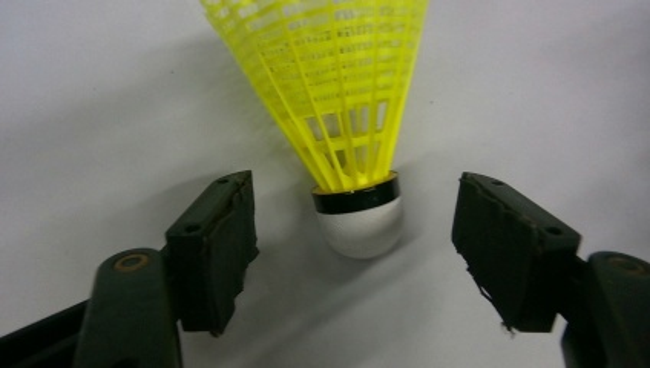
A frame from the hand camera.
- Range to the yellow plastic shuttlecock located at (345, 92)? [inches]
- roughly 3.2 inches
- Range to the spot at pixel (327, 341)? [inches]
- roughly 4.4 inches
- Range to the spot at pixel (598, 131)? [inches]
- roughly 5.6 inches
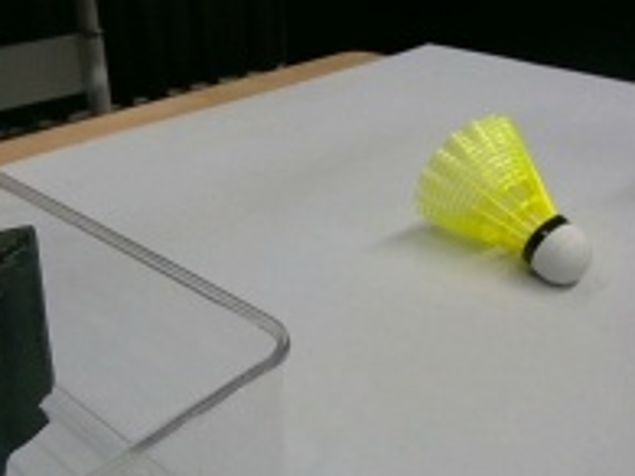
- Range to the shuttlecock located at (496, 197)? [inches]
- roughly 12.8 inches
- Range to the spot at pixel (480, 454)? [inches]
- roughly 9.0 inches
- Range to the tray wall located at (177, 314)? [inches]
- roughly 6.9 inches
